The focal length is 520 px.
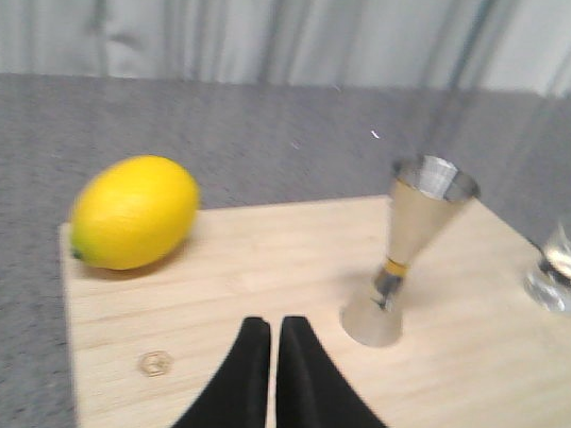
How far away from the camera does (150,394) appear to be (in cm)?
26.9

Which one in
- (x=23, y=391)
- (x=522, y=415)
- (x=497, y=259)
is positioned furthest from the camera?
(x=497, y=259)

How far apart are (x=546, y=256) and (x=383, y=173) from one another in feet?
0.679

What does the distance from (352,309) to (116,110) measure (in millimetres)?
370

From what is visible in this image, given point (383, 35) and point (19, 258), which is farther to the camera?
point (383, 35)

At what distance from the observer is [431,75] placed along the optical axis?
2.818ft

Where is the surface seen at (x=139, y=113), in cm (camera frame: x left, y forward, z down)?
(16.2, 57.9, -11.2)

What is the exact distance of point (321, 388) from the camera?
0.084 m

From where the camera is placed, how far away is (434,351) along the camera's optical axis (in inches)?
13.27

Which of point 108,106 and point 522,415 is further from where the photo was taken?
point 108,106

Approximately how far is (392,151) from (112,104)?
1.069 feet

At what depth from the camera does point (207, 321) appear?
1.037ft

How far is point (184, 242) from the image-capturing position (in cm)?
37.4

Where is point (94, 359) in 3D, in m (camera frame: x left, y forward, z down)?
(0.102, 0.280, 0.077)

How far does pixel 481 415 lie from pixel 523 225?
0.921 ft

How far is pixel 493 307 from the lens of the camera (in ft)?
1.267

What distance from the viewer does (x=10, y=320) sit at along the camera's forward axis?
0.314 meters

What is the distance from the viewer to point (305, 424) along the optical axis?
7.5 centimetres

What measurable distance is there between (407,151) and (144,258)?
39.8cm

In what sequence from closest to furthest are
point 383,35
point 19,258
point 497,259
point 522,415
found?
1. point 522,415
2. point 19,258
3. point 497,259
4. point 383,35

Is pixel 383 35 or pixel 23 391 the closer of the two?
pixel 23 391

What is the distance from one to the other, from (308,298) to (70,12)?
0.446 m

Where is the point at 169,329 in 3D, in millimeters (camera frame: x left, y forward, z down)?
(67, 305, 67)
